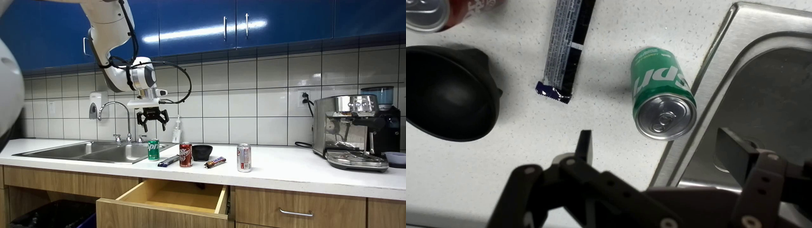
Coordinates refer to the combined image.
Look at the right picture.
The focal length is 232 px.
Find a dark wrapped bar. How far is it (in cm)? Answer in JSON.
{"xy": [564, 50], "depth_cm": 26.0}
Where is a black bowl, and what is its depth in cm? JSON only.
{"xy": [447, 95], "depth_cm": 29.1}
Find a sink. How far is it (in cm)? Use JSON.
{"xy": [770, 82], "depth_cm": 28.4}
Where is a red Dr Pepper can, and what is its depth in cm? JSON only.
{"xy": [466, 14], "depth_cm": 18.5}
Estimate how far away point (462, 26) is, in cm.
27.3
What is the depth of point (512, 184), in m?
0.099
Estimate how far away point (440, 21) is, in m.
0.169
